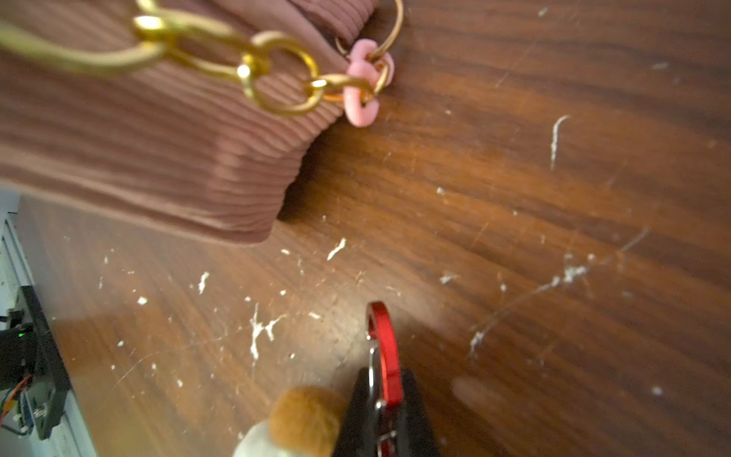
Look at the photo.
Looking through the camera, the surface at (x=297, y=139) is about 12 cm away.
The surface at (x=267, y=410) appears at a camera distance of 14 cm.
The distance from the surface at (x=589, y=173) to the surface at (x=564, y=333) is 5 cm.
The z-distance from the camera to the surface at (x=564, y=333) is 9 cm.
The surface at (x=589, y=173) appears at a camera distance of 9 cm.
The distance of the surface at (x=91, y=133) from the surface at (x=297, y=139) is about 6 cm.
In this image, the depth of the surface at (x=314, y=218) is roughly 14 cm.
